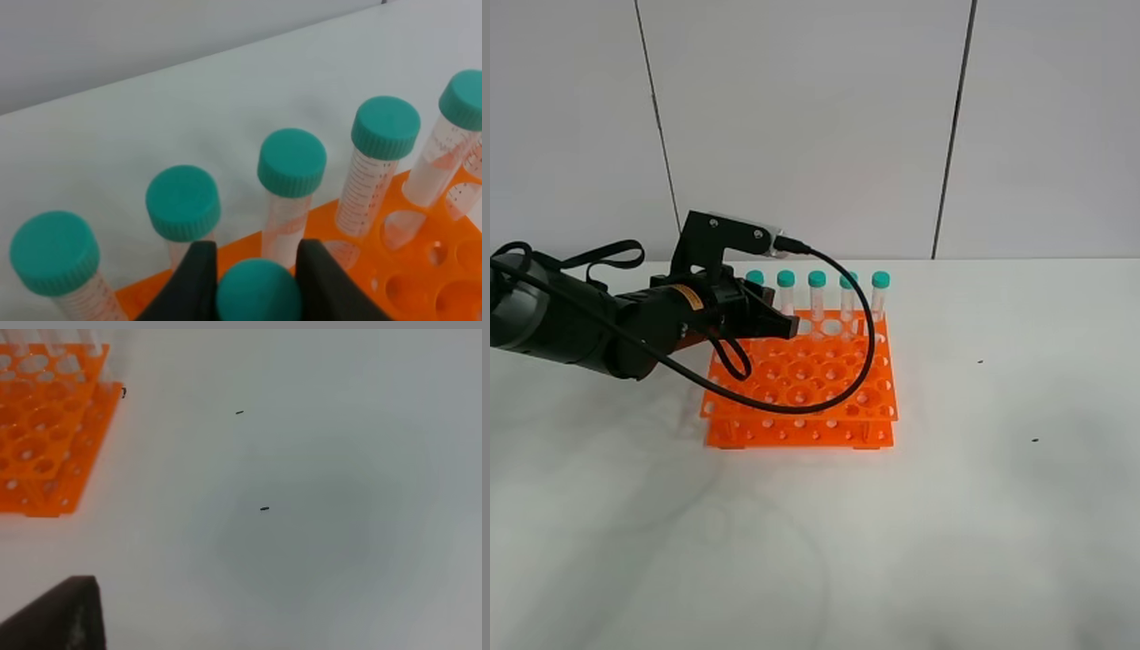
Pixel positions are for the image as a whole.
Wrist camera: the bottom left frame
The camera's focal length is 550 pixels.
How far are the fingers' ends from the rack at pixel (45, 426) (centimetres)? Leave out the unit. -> 42.3
